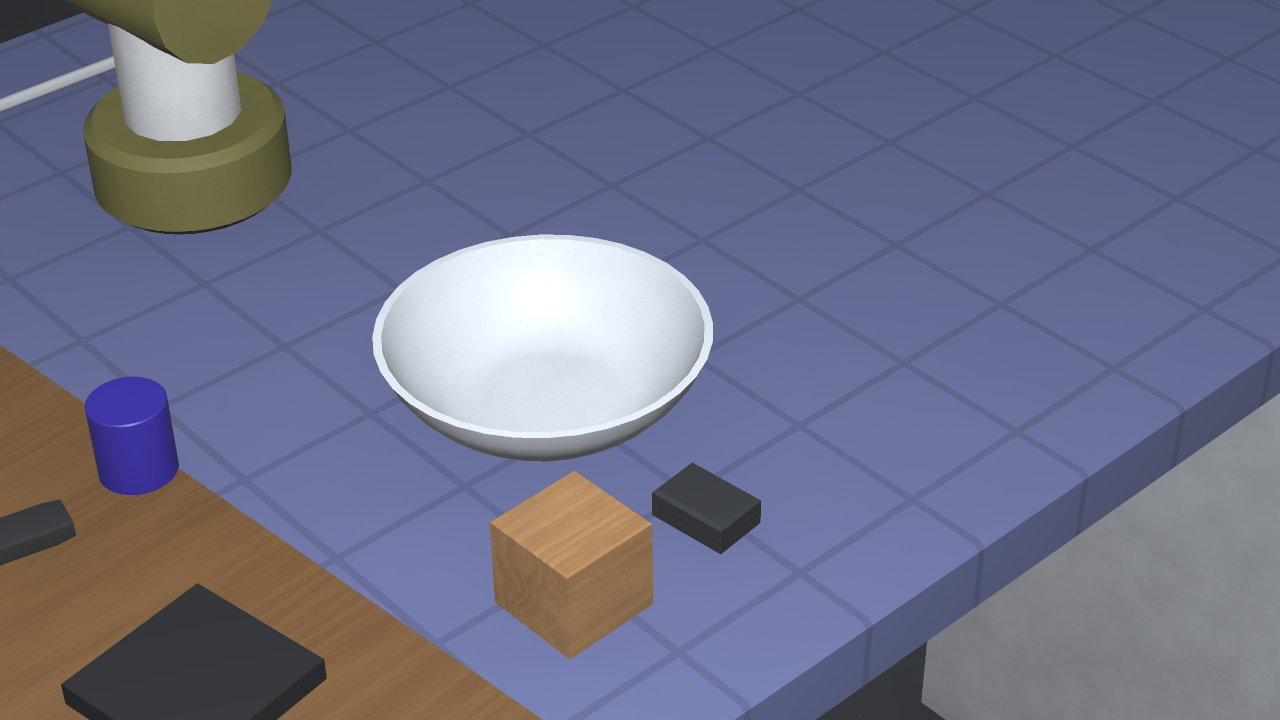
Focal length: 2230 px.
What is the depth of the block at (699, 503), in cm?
74.3
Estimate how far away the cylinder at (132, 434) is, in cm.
74.3
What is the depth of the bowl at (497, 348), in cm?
76.1
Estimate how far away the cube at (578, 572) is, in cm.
70.0
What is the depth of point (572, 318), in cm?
81.2
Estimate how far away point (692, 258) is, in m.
0.86
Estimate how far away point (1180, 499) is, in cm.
159.0
